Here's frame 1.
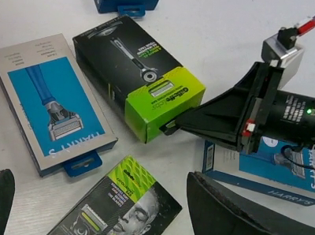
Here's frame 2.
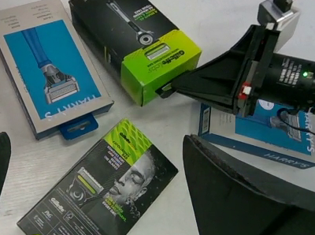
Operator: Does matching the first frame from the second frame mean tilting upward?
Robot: Yes.
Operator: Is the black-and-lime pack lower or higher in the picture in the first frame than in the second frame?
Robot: Lower.
